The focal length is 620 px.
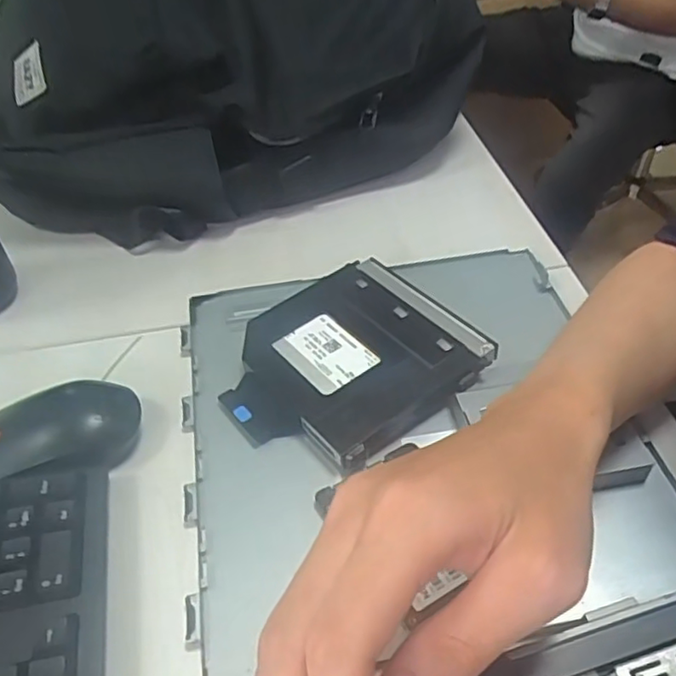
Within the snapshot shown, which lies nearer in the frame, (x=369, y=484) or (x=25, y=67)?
(x=369, y=484)

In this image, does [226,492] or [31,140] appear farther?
[31,140]

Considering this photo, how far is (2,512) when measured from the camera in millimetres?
316

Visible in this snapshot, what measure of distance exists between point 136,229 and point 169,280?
5.6cm

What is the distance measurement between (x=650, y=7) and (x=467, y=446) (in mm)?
1332

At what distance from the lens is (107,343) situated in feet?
1.490

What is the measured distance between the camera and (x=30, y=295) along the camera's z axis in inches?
19.09

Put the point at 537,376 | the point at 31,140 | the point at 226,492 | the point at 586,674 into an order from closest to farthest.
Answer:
1. the point at 586,674
2. the point at 537,376
3. the point at 226,492
4. the point at 31,140

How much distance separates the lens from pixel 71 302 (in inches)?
19.00

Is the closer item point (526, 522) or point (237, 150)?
point (526, 522)

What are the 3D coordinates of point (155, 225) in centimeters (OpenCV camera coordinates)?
(-14.8, -8.8, 52.2)

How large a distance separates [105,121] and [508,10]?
138.4cm

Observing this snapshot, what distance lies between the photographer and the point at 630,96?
127.3cm

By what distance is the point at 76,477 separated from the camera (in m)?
0.339

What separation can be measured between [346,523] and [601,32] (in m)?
1.430

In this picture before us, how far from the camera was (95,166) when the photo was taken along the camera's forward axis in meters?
0.511

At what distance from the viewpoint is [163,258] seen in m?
0.528

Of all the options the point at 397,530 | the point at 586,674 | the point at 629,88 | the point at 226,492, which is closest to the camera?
the point at 397,530

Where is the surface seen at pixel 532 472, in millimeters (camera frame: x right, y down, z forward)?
(62, 43, 189)

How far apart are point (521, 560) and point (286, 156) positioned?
426 mm

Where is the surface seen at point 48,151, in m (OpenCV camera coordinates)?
(-0.223, -0.139, 0.506)

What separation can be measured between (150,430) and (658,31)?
1322 millimetres

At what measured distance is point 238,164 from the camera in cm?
52.7
